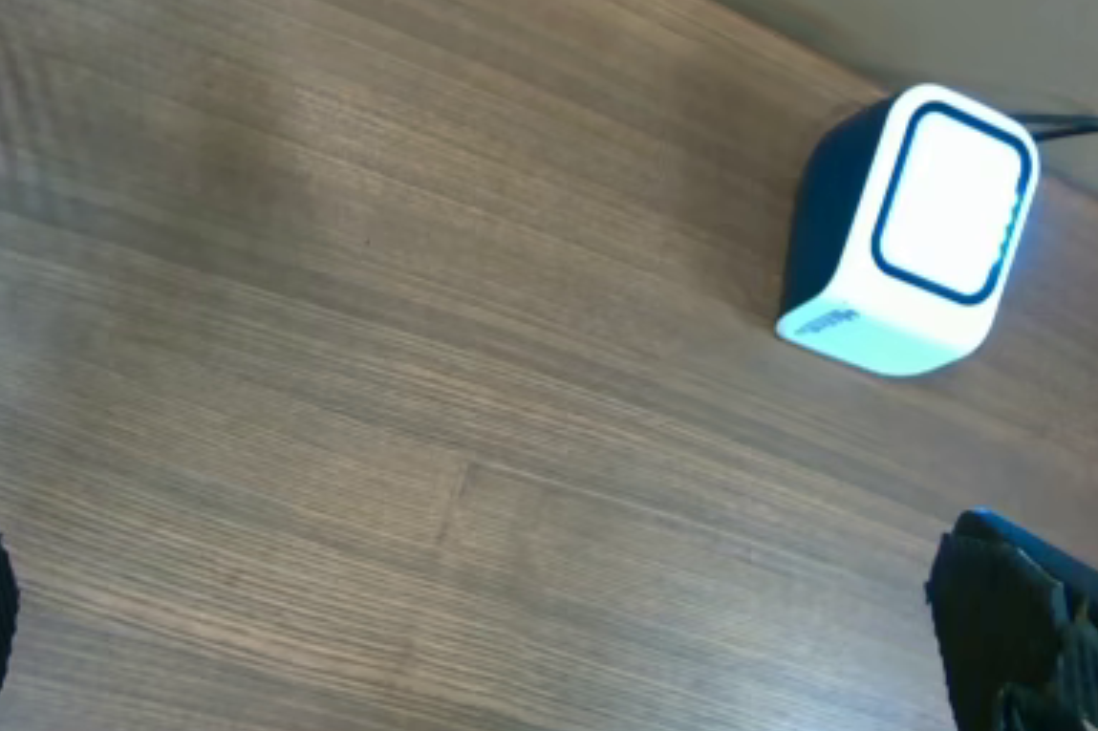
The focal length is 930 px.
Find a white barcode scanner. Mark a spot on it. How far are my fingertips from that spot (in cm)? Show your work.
Where the fingertips would meet: pixel (470, 567), depth ≈ 9.5 cm
White barcode scanner: pixel (918, 187), depth ≈ 42.5 cm
Forward = object depth - fingertip depth = 42.5 - 9.5 = 33.0 cm
Right of the fingertips ≈ 20.3 cm
Down from the fingertips ≈ -5.7 cm
Distance = √(forward² + right² + down²) = √(33.0² + 20.3² + (-5.7)²) = 39.2 cm
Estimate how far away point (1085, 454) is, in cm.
51.5
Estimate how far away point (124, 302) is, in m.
0.38
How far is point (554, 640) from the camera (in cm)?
39.3
